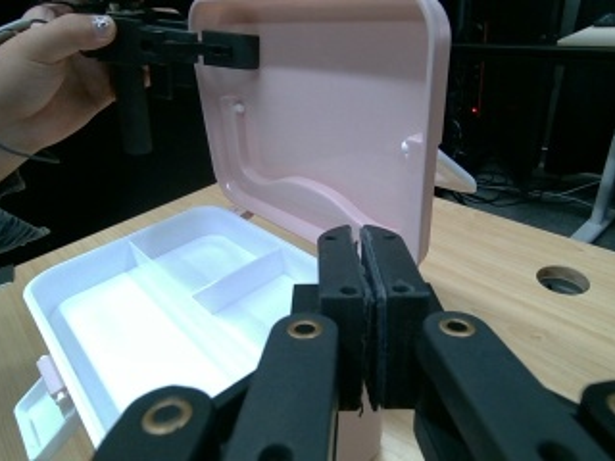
Q: How far off is the open box at pixel (166,308) from whoever took this picture, in cm?
A: 29.6 centimeters.
Q: How far is the open box at pixel (166,308) from the surface at (95,350), in cm?
A: 5.0 centimeters.
Q: Q: distance between the surface at (529,431) and the lid at pixel (339,116), in cm?
A: 23.4 centimeters.
Q: how much behind the surface at (529,431) is the lid at pixel (339,116)
(in cm)
A: 21.4 centimeters.
Q: Does the camera see the surface at (214,346) from a shorter distance than the surface at (564,89)? (Y/N)
A: Y.
Q: Find the depth of the surface at (212,48). (in cm)
A: 29.5 centimeters.
Q: Say whether the surface at (141,56) is located less than 40 centimeters from the camera that shot this. (Y/N)
A: Y.
Q: What's the distance to the surface at (95,350) from the camera position, in cm?
A: 26.9 centimeters.
